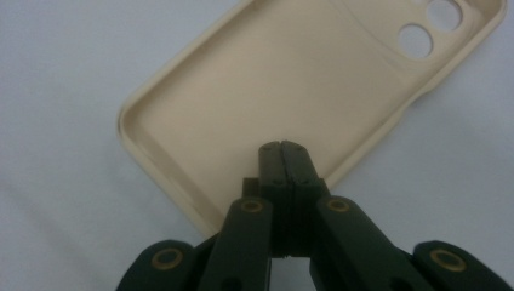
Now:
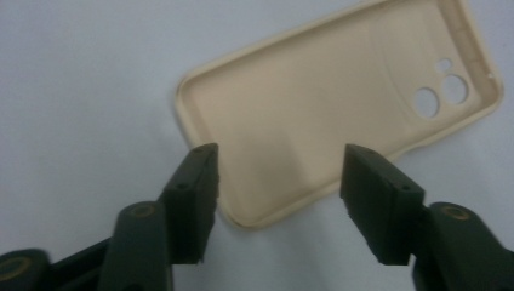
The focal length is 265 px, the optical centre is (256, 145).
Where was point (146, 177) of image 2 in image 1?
[120, 234]
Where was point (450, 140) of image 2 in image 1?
[459, 73]
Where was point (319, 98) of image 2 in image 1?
[287, 79]
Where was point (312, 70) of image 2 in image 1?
[269, 51]
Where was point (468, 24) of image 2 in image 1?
out of view
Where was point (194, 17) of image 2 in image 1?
[119, 40]
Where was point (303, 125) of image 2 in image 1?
[279, 115]
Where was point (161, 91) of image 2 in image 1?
[108, 132]
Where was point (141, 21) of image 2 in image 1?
[63, 64]
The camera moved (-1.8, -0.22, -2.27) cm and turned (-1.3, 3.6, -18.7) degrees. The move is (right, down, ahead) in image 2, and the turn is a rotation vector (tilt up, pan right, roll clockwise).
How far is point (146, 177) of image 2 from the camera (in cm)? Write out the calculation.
Same point in image 1: (120, 234)
Lens distortion: small
Corrected for the turn = (120, 234) rotated by (1.3, -3.6, 18.7) degrees = (78, 178)
Disparity in x = 78 − 146 = -68 px
Pixels from centre = 78 − 256 = -178 px
Depth = (focal length × move right − pixels from centre × move ahead) ÷ disparity = (265 × (-1.8) − (-178) × (-2.27)) ÷ (-68) = (-477 − 404.06) ÷ (-68) = -881.06 ÷ (-68) = 13.0 cm
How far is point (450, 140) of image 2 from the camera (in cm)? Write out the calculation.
Same point in image 1: (459, 73)
Lens distortion: small
Corrected for the turn = (459, 73) rotated by (1.3, -3.6, 18.7) degrees = (447, 134)
Disparity in y = 134 − 140 = -6 px, too small to triangulate
Depth ≈ 15.1 cm
